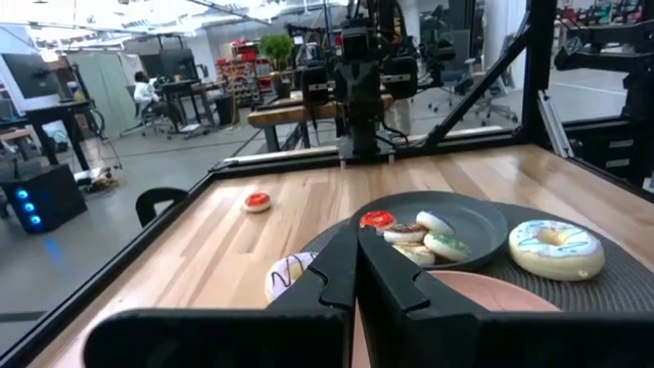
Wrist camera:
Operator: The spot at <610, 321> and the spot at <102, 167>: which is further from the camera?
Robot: The spot at <102, 167> is more distant.
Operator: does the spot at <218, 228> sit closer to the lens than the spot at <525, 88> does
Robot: yes
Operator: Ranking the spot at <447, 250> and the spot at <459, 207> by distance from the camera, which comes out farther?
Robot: Probably the spot at <459, 207>.
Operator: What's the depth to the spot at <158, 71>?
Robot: Approximately 456.2 cm.
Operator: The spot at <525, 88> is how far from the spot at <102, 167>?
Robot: It's about 435.6 cm.
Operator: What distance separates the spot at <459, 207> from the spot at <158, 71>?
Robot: approx 509.0 cm
